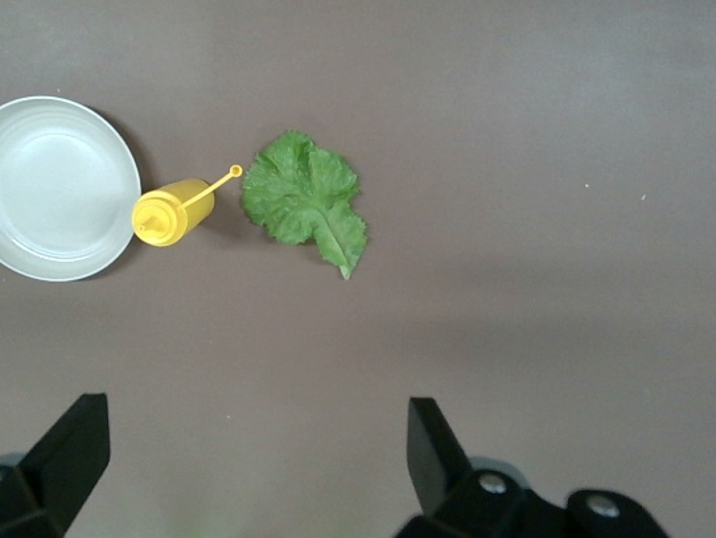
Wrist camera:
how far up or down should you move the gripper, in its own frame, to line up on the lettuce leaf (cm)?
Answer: 5.3 up
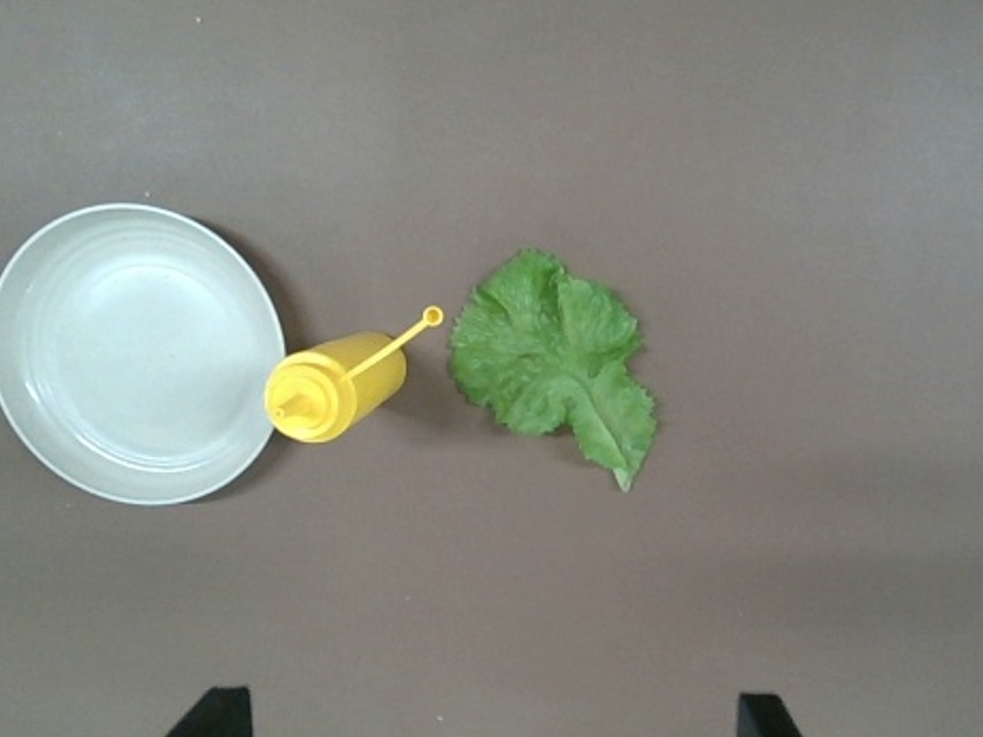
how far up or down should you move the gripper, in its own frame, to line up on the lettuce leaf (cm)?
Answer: 6.3 up
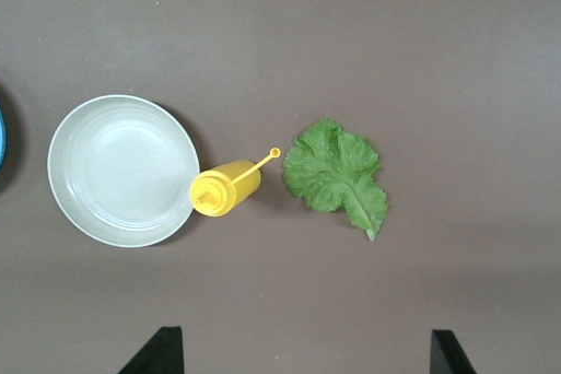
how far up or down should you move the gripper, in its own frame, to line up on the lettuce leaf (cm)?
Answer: 4.2 up
